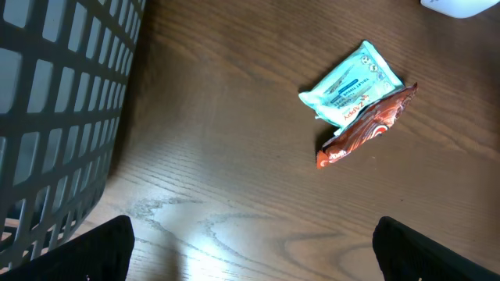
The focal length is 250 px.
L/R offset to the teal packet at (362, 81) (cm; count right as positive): 15
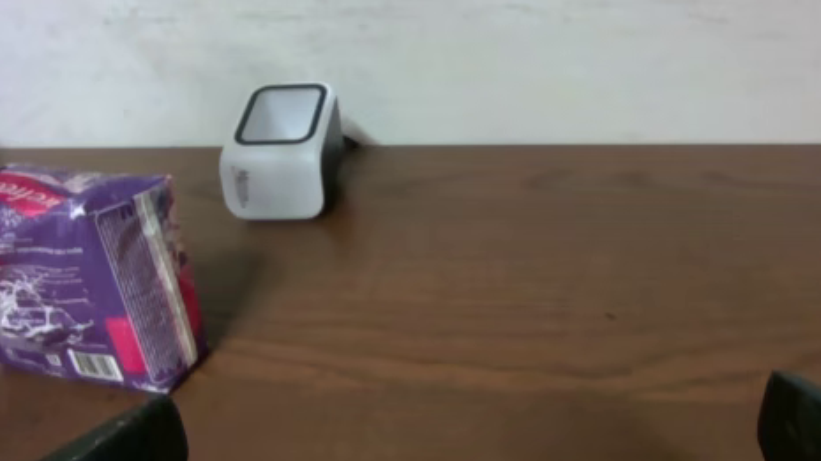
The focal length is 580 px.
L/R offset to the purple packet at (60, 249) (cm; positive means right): -20
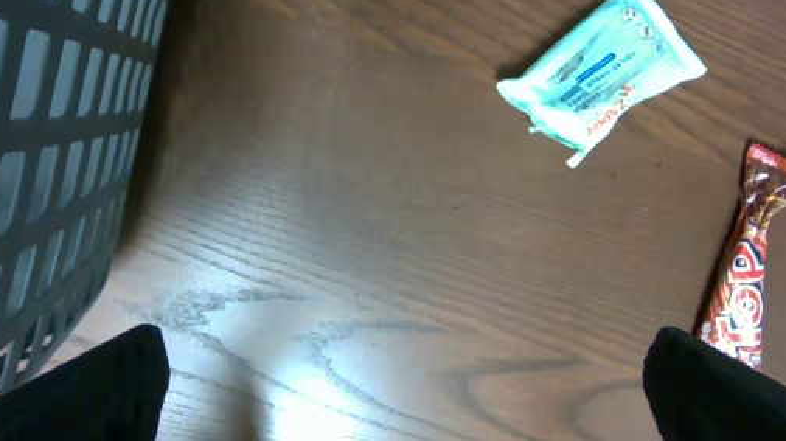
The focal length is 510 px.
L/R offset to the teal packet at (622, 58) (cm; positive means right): 15
